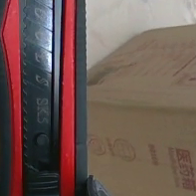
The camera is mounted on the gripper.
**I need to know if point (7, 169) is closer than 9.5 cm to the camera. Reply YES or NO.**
NO.

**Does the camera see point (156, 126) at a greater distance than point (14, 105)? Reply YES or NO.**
YES.

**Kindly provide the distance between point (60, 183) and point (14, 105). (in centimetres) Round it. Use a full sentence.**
Going straight from point (60, 183) to point (14, 105) covers 3 cm.

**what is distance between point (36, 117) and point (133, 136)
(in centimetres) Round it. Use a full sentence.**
The actual distance between point (36, 117) and point (133, 136) is close to 21 cm.

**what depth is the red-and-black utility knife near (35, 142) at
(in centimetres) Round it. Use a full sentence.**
The red-and-black utility knife near (35, 142) has a depth from the camera of 13 cm.

